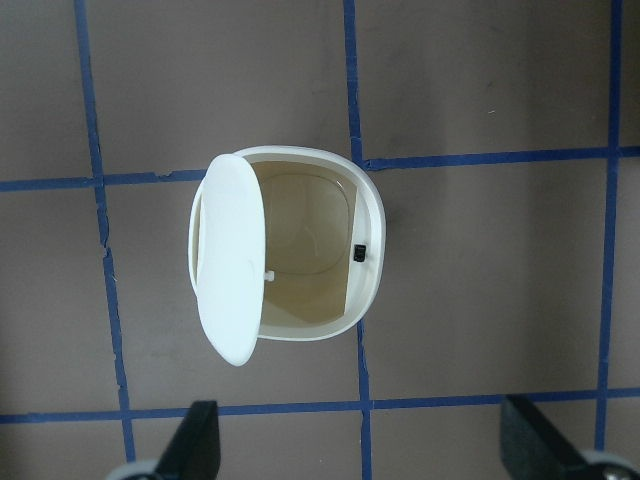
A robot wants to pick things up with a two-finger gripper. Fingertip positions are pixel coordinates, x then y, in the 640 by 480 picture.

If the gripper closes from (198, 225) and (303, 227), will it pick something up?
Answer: Yes

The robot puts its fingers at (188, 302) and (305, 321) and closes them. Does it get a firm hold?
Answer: Yes

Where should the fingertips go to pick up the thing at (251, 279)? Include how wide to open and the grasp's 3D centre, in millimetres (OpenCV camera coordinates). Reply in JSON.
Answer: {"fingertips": [[158, 261], [305, 267]], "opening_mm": 82, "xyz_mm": [-53, 16, 259]}

